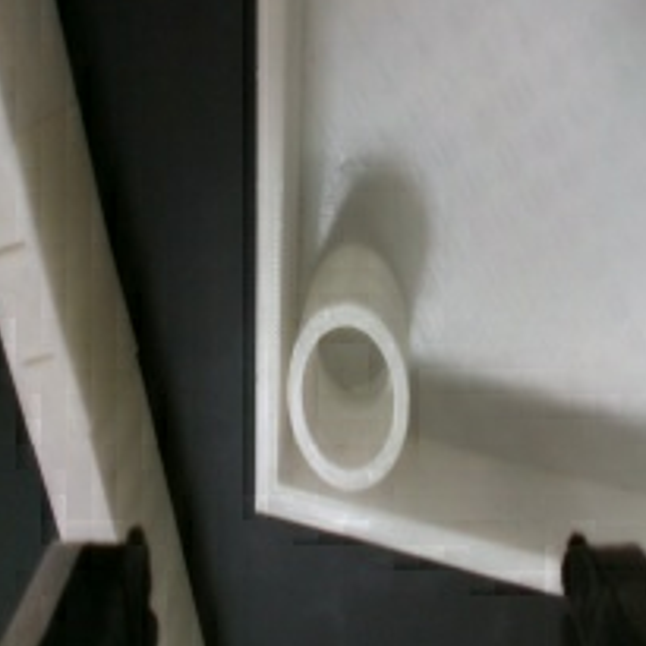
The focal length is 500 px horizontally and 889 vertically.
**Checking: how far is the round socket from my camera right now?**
about 15.6 centimetres

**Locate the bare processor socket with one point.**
not in view

